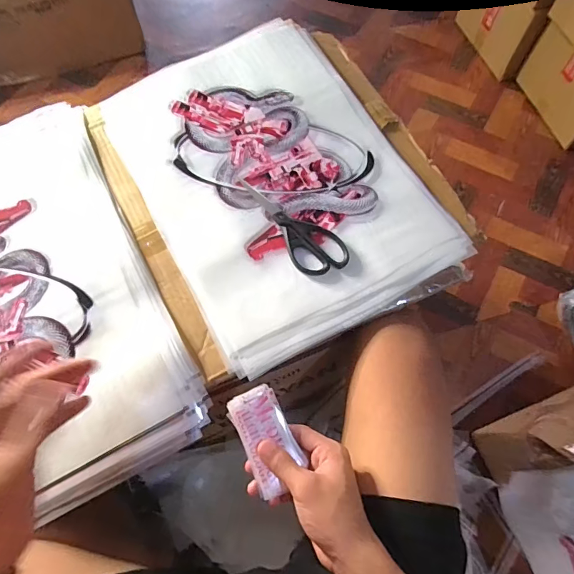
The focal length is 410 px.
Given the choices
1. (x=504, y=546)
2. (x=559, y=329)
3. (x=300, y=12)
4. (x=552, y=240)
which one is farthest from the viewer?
(x=300, y=12)

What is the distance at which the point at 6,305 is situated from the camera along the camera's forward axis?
1.701ft

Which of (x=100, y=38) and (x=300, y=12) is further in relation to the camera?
(x=300, y=12)

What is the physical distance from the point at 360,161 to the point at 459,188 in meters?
0.72

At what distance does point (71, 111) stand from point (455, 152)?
3.461 ft

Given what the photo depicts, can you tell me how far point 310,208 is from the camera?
1.847ft

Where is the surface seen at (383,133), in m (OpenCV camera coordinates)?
(0.142, -0.225, 0.603)

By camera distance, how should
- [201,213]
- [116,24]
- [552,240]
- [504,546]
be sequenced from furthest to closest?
1. [116,24]
2. [552,240]
3. [504,546]
4. [201,213]

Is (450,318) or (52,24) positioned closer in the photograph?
(450,318)

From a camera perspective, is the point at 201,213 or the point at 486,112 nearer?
the point at 201,213

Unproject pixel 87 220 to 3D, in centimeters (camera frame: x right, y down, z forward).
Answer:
(-27.8, -9.3, 57.0)

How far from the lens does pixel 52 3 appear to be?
1.18 m

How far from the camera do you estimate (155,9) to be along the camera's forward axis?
1556 mm

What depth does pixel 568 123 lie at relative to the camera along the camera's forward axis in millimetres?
1220

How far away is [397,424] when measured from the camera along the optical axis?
1.431 feet

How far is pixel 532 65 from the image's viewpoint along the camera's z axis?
1.27m

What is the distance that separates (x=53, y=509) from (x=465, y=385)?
88.6 centimetres

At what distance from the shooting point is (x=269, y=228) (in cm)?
55.2

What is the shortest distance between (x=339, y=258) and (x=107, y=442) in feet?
1.13

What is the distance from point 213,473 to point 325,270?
0.51 meters

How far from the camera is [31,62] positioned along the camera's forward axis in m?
1.28

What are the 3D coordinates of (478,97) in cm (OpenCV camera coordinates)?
(62.3, -61.6, 133.0)

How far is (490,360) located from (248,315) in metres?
0.76
